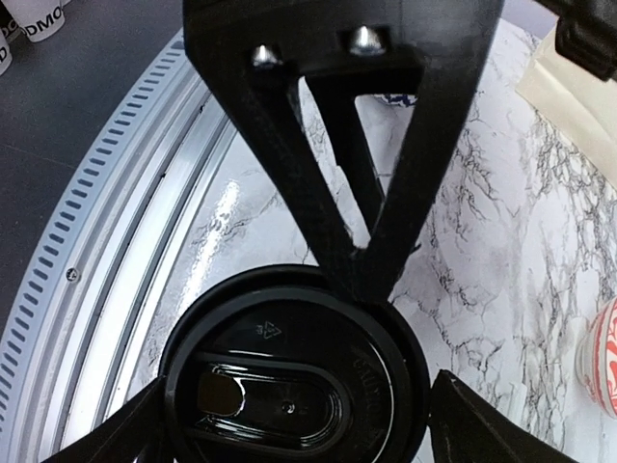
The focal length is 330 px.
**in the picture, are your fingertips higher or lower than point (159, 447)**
higher

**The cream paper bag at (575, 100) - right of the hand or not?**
yes

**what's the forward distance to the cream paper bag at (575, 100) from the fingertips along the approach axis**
9.7 inches

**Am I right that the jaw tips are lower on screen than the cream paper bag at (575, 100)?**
yes

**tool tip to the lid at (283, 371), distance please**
0.5 inches

